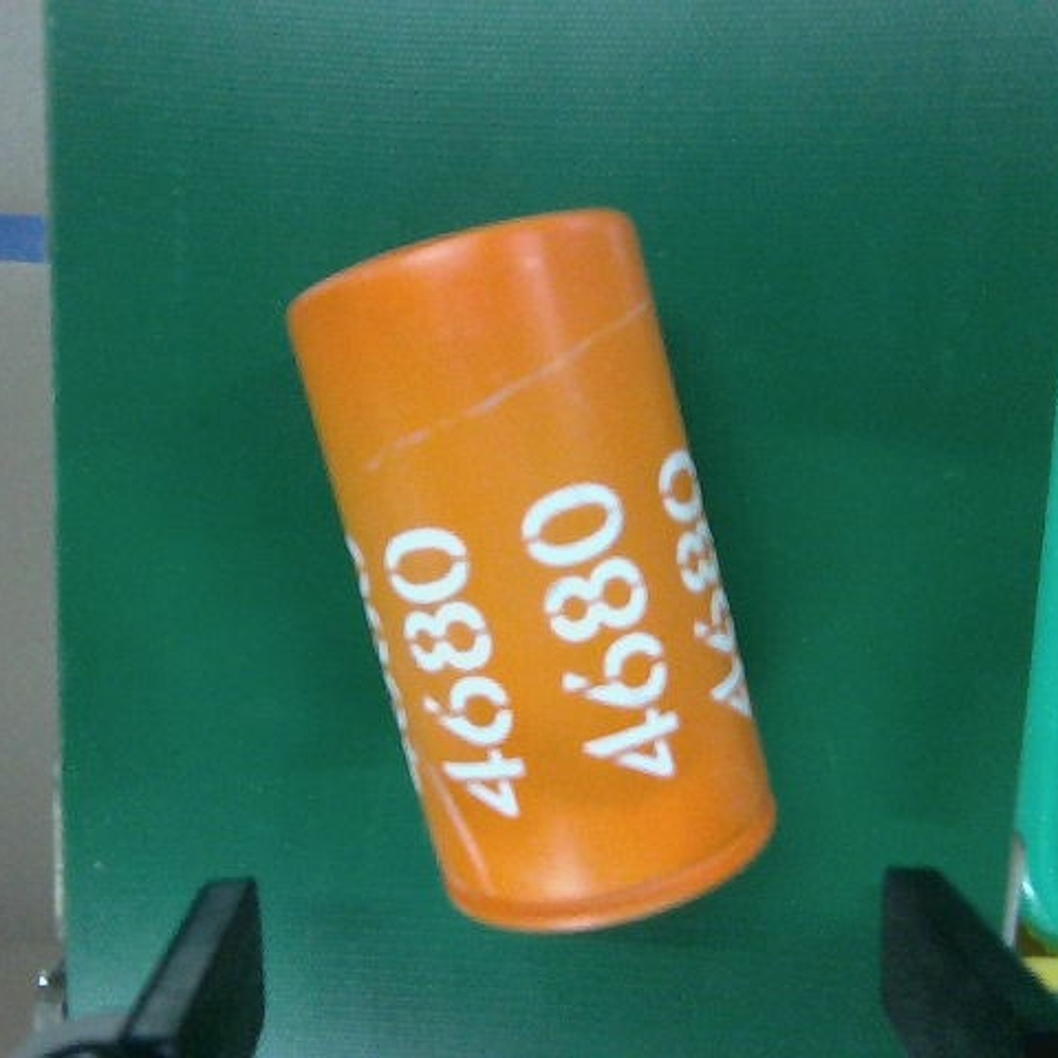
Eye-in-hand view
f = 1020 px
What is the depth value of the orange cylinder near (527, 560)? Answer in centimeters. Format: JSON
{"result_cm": 11.9}
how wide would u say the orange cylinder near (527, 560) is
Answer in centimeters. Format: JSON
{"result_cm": 4.5}
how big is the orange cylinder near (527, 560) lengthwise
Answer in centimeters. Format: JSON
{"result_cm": 8.3}
